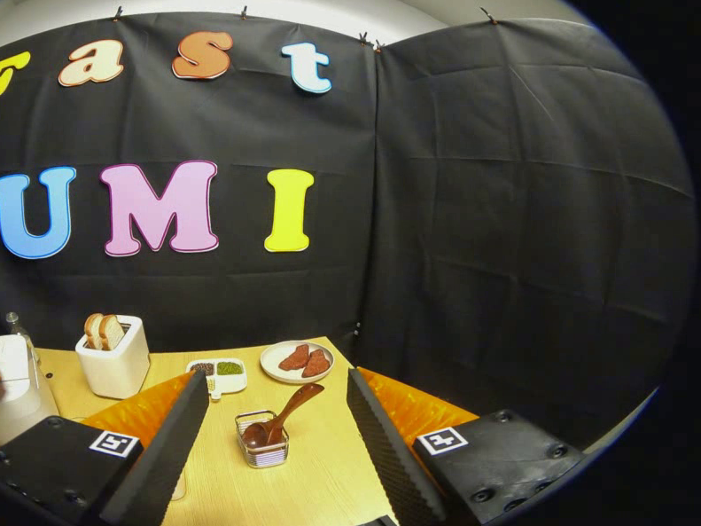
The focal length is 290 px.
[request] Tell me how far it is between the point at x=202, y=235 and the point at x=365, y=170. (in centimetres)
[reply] Best guess: 66.2 centimeters.
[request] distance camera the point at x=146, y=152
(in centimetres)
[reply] 61.2 centimeters.
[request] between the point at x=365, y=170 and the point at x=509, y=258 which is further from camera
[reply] The point at x=365, y=170 is the farther one.
